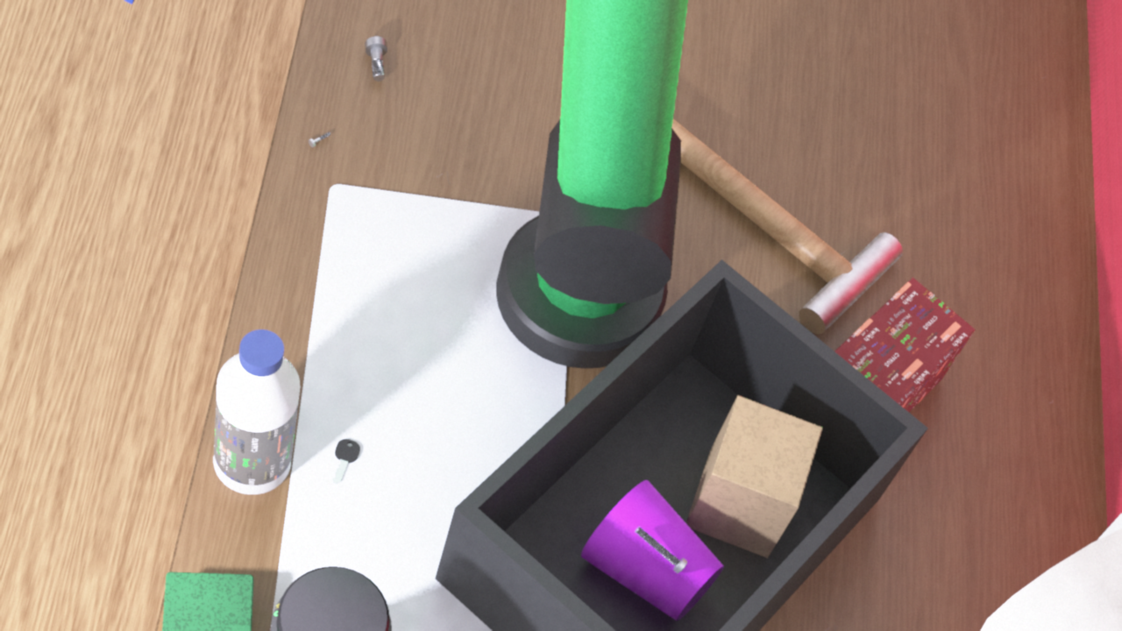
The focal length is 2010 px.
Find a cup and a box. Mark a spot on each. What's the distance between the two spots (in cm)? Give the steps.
Cup: pixel (646, 562), depth ~ 144.6 cm
Box: pixel (754, 477), depth ~ 146.4 cm
Offset across the image ~ 9.9 cm
Depth offset = 146.4 - 144.6 = 1.8 cm
Total distance = sqrt(offset across the image**2 + depth offset**2) = sqrt(9.9**2 + 1.8**2) = 10.1 cm
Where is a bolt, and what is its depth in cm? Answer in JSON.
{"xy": [377, 53], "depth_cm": 171.0}
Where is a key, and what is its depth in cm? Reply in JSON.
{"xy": [344, 457], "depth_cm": 151.7}
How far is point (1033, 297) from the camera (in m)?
1.711
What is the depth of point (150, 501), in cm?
234.8
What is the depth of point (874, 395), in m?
1.486
